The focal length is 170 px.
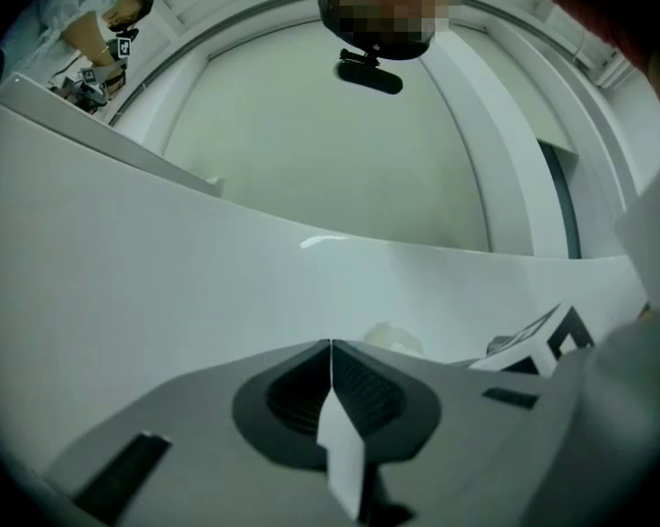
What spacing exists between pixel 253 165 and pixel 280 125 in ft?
0.646

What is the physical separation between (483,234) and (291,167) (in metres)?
0.686

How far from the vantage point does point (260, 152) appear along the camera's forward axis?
0.547m

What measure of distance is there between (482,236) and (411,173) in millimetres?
316

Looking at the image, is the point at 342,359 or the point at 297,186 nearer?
the point at 342,359

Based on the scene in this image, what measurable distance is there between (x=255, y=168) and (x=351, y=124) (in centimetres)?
38.7

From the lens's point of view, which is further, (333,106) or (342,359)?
(333,106)

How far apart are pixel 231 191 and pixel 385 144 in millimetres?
576

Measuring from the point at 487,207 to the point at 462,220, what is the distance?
0.380ft

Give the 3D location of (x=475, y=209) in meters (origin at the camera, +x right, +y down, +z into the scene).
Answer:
(0.485, -0.176, 0.452)

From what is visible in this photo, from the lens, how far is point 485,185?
16.63 inches

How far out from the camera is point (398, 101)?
486 mm

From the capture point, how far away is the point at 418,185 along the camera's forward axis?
47.7 cm

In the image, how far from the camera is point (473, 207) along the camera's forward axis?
1.486 ft

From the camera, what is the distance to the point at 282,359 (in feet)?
0.252

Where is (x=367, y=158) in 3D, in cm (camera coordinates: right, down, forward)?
(12.2, -34.5, 49.9)

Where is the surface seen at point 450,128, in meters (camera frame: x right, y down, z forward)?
(0.459, -0.511, 0.462)

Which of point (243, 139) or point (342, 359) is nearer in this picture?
point (342, 359)

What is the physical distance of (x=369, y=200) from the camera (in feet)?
1.623

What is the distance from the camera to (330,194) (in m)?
0.509

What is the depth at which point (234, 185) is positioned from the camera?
554 mm
